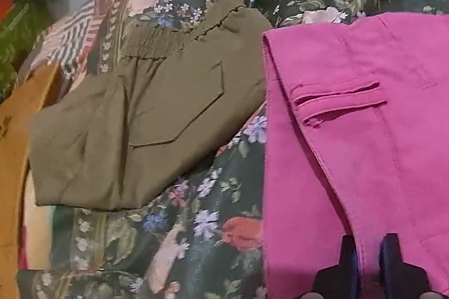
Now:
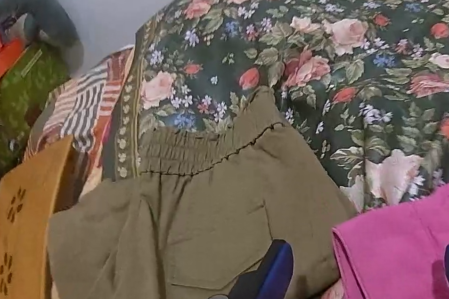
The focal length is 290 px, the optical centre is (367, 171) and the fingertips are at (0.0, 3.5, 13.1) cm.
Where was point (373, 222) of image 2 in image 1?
[296, 31]
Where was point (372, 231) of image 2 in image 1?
[294, 36]
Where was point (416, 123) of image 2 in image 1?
out of view
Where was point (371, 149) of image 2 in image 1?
[309, 4]
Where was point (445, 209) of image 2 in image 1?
[362, 29]
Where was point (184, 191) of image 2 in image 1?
[156, 72]
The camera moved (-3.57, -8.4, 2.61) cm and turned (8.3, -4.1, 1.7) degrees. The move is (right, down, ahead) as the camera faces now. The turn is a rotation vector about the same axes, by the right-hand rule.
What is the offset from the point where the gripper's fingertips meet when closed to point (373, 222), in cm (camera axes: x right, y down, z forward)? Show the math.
Match in image 1: (296, 31)
Lens distortion: too large to triangulate
Estimated depth ≈ 14.4 cm
Right of the camera = (x − centre x) × depth ÷ focal length = (373 − 367) × 14.4 ÷ 290 = 0.3 cm
Down from the camera = (y − centre y) × depth ÷ focal length = (222 − 171) × 14.4 ÷ 290 = 2.5 cm
From the fingertips = (right, down, depth) − fingertips = (0.3, 2.5, 14.4) − (0.0, 3.5, 13.1) = (0.3, -1.0, 1.3) cm
Between the fingers? no
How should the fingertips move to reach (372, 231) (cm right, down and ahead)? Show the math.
Match in image 1: (294, 36)
Lens distortion: too large to triangulate
Estimated depth ≈ 14.1 cm
Right of the camera = (x − centre x) × depth ÷ focal length = (372 − 367) × 14.1 ÷ 290 = 0.2 cm
Down from the camera = (y − centre y) × depth ÷ focal length = (231 − 171) × 14.1 ÷ 290 = 2.9 cm
From the fingertips = (right, down, depth) − fingertips = (0.2, 2.9, 14.1) − (0.0, 3.5, 13.1) = (0.2, -0.6, 1.0) cm
Between the fingers? maybe
